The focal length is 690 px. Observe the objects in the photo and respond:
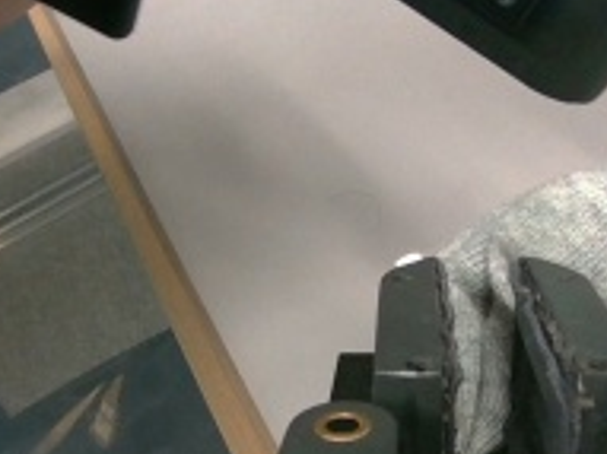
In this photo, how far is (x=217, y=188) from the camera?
0.18 m

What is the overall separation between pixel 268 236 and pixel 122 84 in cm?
9.3

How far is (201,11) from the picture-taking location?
0.819ft

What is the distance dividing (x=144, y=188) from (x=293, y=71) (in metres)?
0.06

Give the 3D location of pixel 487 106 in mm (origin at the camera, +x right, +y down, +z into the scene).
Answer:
(48, -31, 175)

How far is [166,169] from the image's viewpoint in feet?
0.65

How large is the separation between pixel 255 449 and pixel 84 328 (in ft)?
0.20

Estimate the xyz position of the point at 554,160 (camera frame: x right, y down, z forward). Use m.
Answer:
(0.059, -0.016, 0.155)

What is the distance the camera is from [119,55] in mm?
245

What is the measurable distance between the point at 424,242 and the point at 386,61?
0.07m

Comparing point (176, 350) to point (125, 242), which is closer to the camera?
point (176, 350)

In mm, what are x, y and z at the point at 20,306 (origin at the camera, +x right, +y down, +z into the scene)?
(-68, 20, 181)

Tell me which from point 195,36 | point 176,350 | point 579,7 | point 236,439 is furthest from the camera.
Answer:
point 195,36

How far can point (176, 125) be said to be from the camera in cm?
21.0

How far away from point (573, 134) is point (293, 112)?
77 mm

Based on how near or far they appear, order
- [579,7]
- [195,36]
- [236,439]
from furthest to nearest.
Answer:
[195,36]
[236,439]
[579,7]

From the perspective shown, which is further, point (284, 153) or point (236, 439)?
point (284, 153)

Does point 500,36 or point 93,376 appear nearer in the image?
point 500,36

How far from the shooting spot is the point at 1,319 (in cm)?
18.0

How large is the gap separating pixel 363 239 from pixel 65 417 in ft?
0.24

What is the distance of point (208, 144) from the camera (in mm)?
199

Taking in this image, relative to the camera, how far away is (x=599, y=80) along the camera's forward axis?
0.310ft

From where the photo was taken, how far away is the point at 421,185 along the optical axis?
16.4 cm
